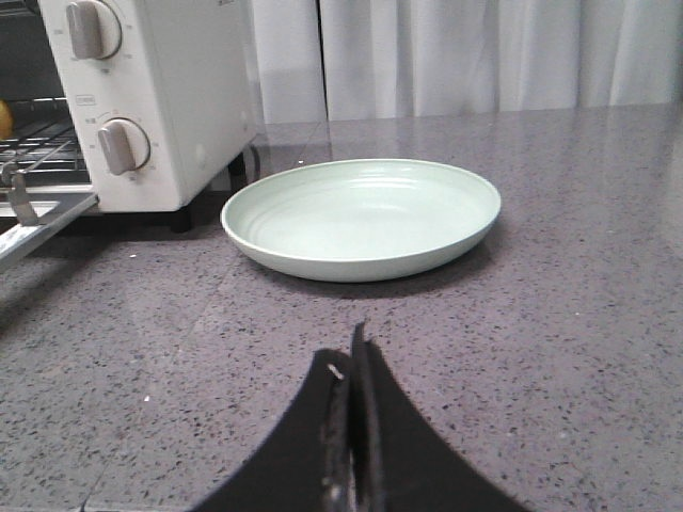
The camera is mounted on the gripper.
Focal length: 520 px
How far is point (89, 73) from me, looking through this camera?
34.7 cm or so.
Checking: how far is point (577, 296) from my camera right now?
Around 29.5 cm.
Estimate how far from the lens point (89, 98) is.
The camera is 35.5 cm from point (89, 98).
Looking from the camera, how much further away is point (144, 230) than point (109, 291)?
Depth difference is 8.8 cm.
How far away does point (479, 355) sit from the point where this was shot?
The camera is 25.4 cm from point (479, 355).
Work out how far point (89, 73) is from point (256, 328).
Approximately 20.6 cm.
